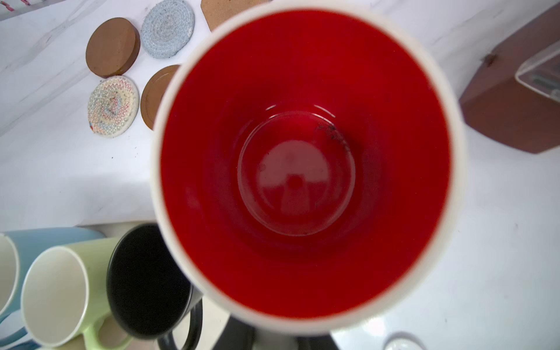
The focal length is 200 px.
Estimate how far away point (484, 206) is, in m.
0.219
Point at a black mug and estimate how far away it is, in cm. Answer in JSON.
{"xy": [152, 294], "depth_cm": 20.6}
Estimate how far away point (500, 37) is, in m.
0.243
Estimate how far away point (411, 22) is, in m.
0.267
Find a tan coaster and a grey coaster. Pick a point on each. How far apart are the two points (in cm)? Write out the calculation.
Tan coaster: pixel (113, 45), depth ≈ 34.9 cm
Grey coaster: pixel (168, 26), depth ≈ 33.9 cm
Offset in the image plane ≈ 10.6 cm
Depth offset = 34.9 - 33.9 = 1.0 cm
Distance = √(offset in the image plane² + depth offset²) = √(10.6² + 1.0²) = 10.6 cm
